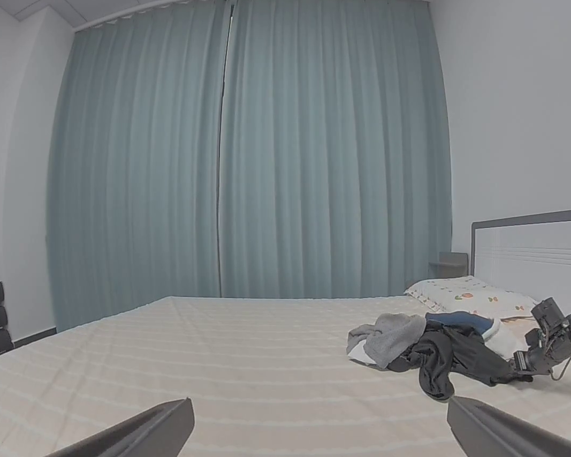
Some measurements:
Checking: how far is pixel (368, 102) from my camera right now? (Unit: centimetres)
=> About 193.3 cm from the camera.
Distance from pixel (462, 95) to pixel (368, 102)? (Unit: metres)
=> Close to 0.670 m.
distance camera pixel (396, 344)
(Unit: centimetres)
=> 61.9 cm, roughly.
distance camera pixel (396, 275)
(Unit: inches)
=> Pixel (396, 275) sits about 73.2 in away.
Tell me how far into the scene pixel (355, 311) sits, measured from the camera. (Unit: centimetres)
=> Roughly 124.3 cm.
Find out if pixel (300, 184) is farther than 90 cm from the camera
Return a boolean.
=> true
